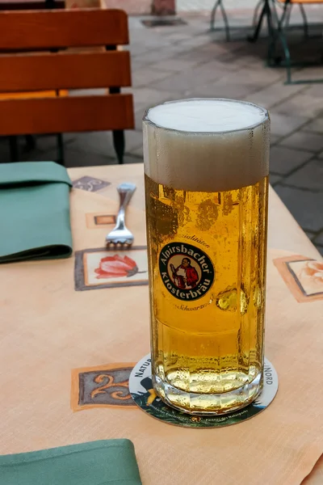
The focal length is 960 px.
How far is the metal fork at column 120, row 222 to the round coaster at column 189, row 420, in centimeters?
The distance is about 31.7 centimeters.

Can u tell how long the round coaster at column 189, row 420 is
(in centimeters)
9.8 centimeters.

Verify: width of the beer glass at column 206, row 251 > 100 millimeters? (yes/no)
No.

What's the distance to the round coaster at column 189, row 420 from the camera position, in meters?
It's roughly 0.660 meters from the lens.

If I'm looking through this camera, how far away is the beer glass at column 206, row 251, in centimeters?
63.0 centimeters, roughly.

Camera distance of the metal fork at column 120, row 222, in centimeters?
Around 93.7 centimeters.

